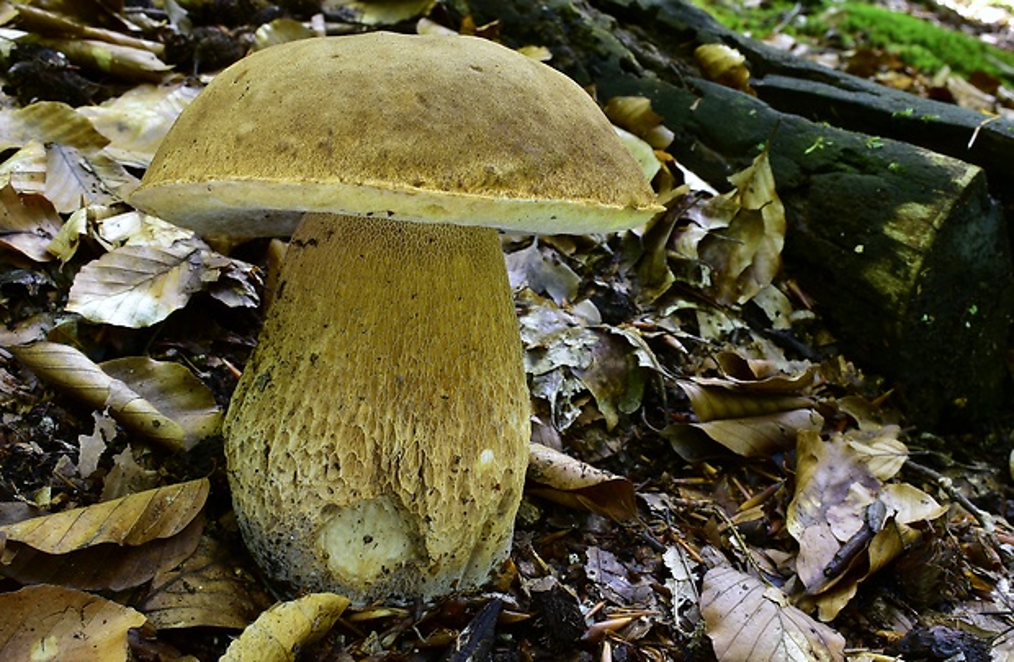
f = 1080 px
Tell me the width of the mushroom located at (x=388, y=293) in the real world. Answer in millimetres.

Around 152mm.

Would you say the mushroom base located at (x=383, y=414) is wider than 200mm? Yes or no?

No.

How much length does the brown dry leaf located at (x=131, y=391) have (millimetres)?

Around 73mm.

